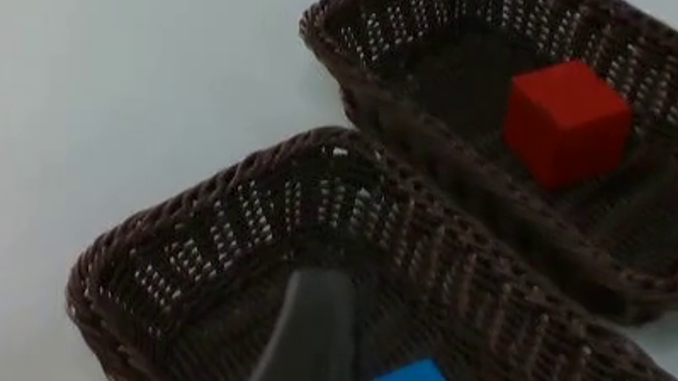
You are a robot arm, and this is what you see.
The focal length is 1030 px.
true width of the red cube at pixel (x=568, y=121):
73 mm
